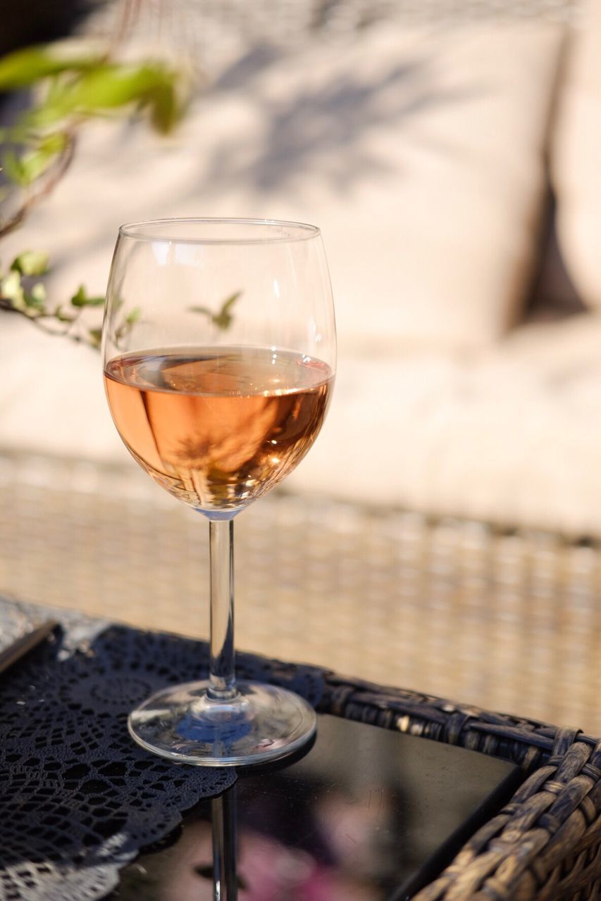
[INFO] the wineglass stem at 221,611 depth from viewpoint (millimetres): 558
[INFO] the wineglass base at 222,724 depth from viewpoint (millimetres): 560
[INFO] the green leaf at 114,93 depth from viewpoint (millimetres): 658
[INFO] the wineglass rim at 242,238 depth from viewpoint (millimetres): 548
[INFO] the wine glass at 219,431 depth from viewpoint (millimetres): 525
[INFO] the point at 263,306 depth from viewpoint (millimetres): 535
